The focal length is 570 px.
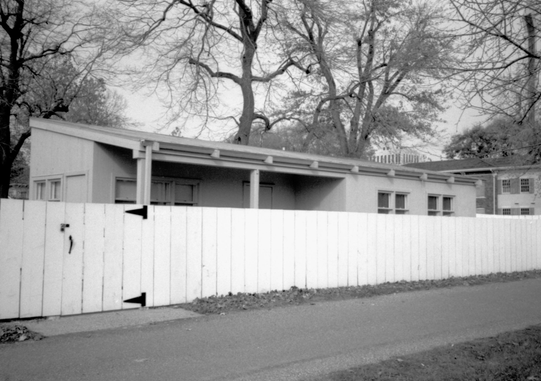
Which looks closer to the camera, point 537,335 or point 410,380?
point 410,380

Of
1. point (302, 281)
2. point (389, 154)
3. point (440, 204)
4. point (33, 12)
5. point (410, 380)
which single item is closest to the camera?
point (410, 380)

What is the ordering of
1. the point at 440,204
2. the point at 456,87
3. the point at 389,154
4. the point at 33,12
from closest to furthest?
the point at 456,87
the point at 440,204
the point at 33,12
the point at 389,154

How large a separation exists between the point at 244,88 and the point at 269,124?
12.1 ft

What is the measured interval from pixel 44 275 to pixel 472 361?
603 cm

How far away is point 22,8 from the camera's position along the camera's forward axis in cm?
2410

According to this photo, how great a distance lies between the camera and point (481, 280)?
1505 cm

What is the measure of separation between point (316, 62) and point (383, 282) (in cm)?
1590

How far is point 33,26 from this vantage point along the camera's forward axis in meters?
25.4

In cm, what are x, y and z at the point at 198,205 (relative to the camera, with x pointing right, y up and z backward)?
(-195, -41, -1539)

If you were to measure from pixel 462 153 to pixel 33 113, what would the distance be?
48.6m

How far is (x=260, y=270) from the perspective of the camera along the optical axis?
11.2m

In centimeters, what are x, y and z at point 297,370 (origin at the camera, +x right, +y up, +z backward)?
(29, -195, -616)

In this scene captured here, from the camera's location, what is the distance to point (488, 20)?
7909mm

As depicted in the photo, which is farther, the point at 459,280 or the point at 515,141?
the point at 459,280

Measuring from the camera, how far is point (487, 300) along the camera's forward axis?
38.2ft

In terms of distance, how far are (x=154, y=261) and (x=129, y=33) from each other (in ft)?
42.8

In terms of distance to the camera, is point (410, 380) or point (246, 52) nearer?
point (410, 380)

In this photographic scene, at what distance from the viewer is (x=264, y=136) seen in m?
37.7

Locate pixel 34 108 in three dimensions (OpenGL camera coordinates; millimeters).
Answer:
(-11209, 3907, -26936)

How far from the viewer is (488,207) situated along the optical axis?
166 feet

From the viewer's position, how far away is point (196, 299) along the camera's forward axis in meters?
10.1

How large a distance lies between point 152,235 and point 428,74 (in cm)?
645
